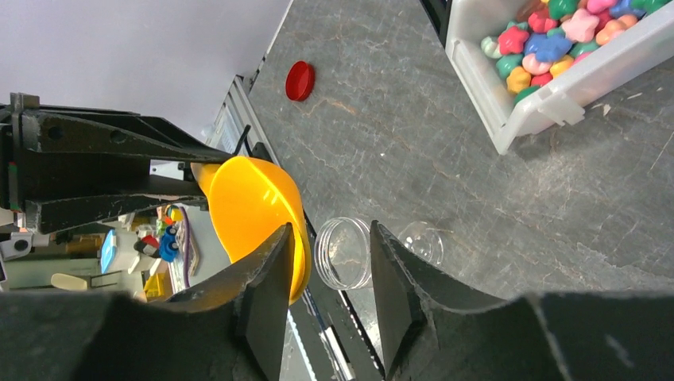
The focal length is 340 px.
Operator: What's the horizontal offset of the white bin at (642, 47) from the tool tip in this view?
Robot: 7 inches to the right, approximately.
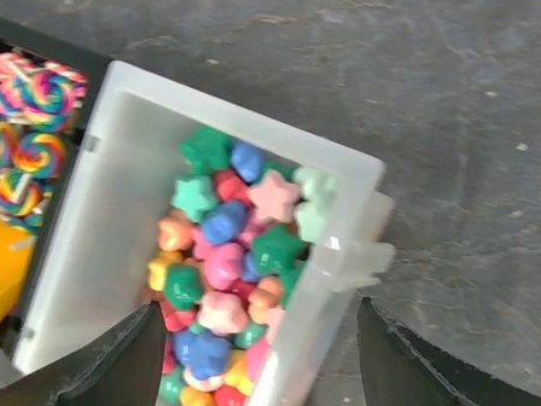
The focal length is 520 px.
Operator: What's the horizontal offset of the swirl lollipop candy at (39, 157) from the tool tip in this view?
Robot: 5 inches to the left, approximately.
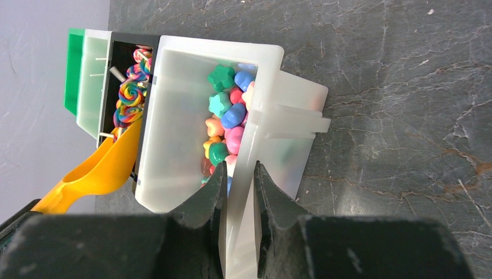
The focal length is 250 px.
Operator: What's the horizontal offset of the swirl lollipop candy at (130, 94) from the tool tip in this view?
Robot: 5 inches to the left, approximately.
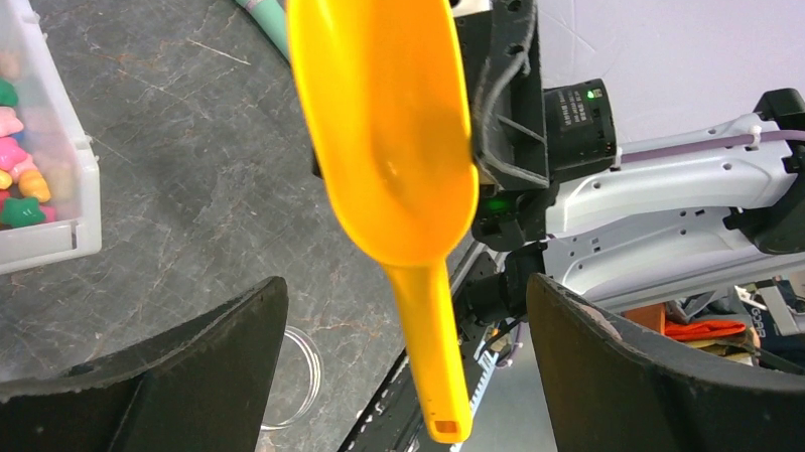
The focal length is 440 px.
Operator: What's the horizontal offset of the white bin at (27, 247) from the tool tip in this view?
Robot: 9 inches to the left, approximately.
